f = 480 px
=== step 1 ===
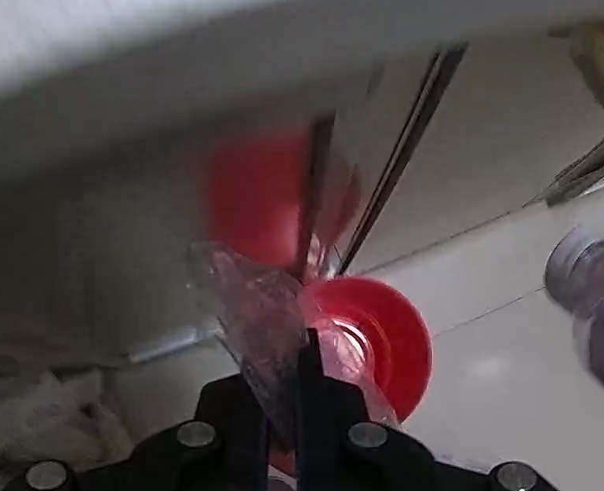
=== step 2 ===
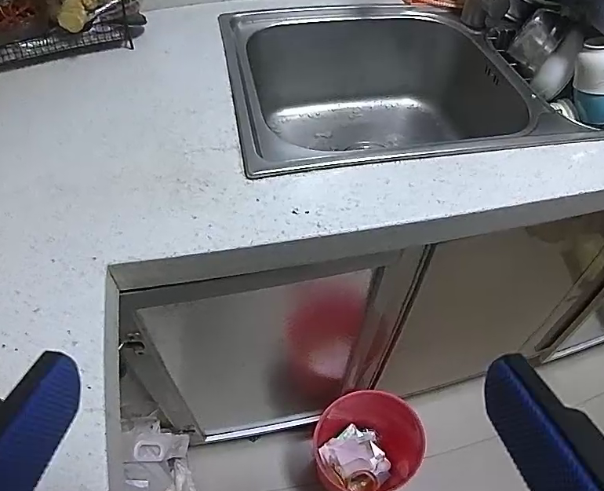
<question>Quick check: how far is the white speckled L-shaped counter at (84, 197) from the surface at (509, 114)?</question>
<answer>The Euclidean distance from the white speckled L-shaped counter at (84, 197) to the surface at (509, 114) measures 56.6cm.</answer>
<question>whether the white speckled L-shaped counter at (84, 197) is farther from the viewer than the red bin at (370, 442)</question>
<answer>No</answer>
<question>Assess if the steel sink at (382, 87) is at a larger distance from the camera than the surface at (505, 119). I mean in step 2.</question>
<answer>Yes</answer>
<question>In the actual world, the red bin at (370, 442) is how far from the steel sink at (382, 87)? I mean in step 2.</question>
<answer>Going straight from the red bin at (370, 442) to the steel sink at (382, 87) covers 69.4cm.</answer>
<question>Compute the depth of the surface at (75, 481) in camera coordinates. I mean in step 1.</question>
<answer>Relative to the camera, the surface at (75, 481) sits at a depth of 6.6cm.</answer>
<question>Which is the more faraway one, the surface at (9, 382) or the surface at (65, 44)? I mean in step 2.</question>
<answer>Measured from the camera, the farther of the surface at (9, 382) and the surface at (65, 44) is the surface at (65, 44).</answer>
